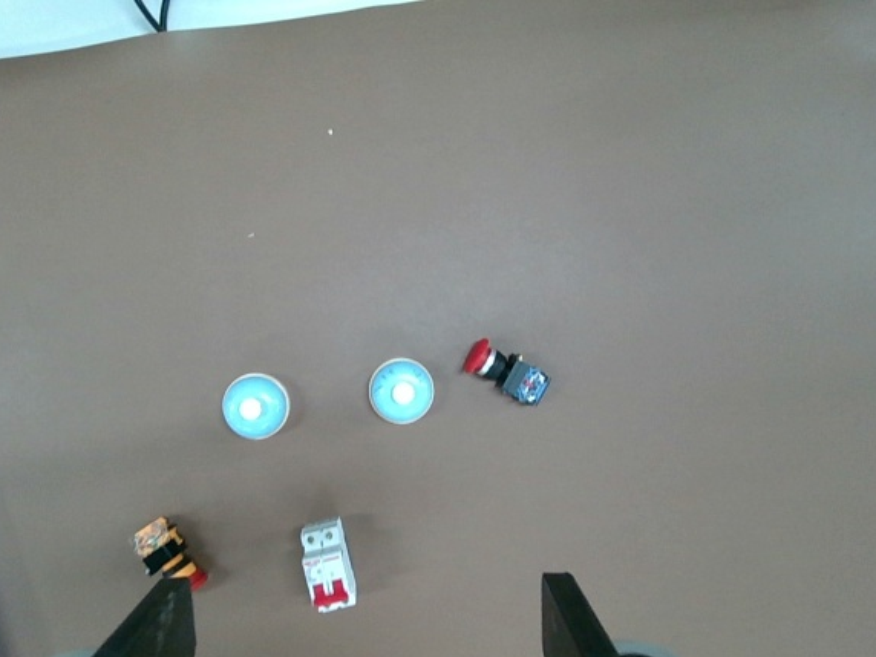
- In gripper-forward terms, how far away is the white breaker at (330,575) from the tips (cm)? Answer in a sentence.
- Looking down the gripper's axis, the fingertips are behind the white breaker at (330,575) by 34.8cm.
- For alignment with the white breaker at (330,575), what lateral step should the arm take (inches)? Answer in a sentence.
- The lateral move that lines the hand up with the white breaker at (330,575) is 2.1in left.
